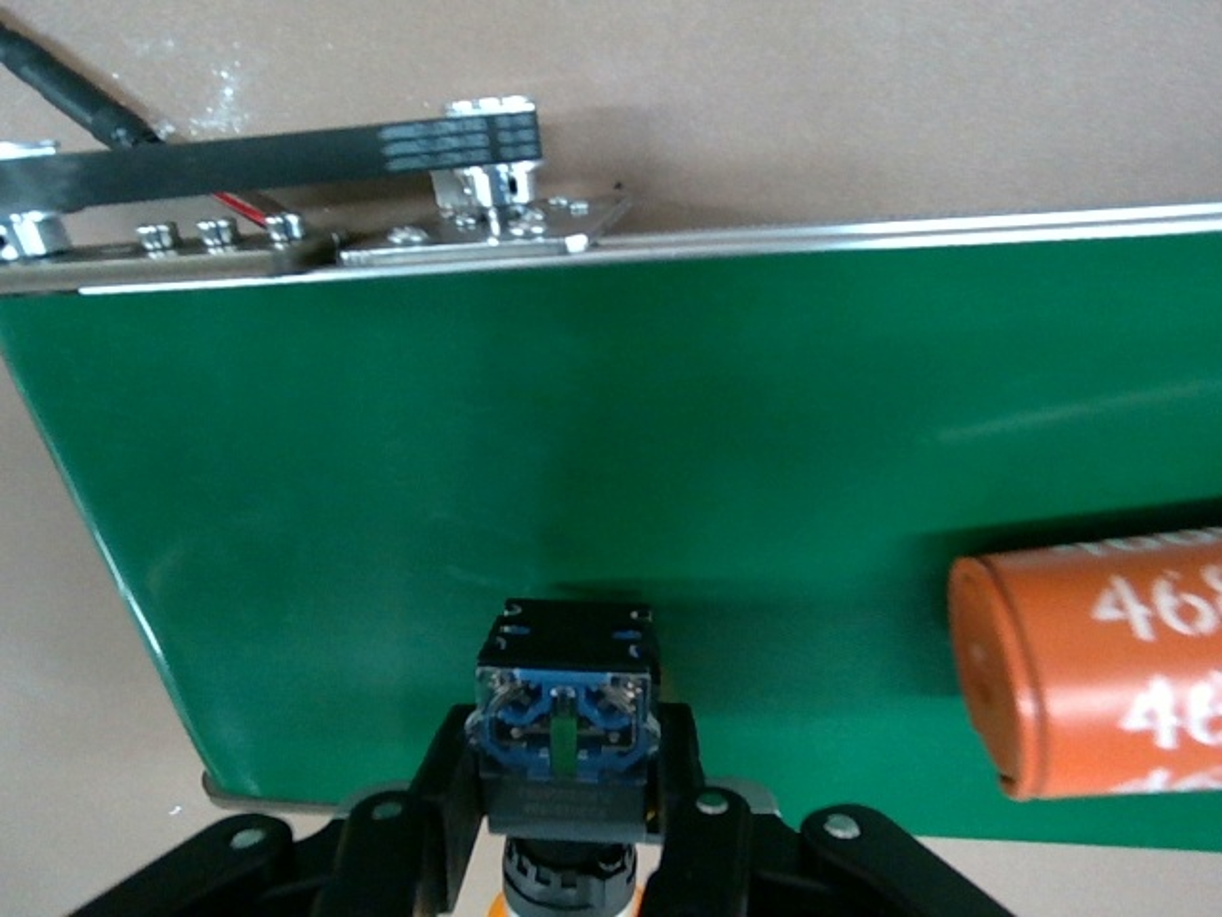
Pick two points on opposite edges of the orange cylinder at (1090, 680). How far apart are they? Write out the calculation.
True size ~ 4.5 cm
Edge pixels: (1084, 544), (1096, 794)
Size in the image = sqrt((1096 - 1084)**2 + (794 - 544)**2) = 250 px
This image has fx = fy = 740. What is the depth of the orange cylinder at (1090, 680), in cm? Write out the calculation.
Distance = focal length * true size / size in the image = 740 * 4.5 / 250 = 13.3 cm
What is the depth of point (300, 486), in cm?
16.4
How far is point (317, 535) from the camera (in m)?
0.170
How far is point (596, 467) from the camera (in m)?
0.151
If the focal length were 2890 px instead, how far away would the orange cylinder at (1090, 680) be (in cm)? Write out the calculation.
Distance = focal length * true size / size in the image = 2890 * 4.5 / 250 = 52.0 cm
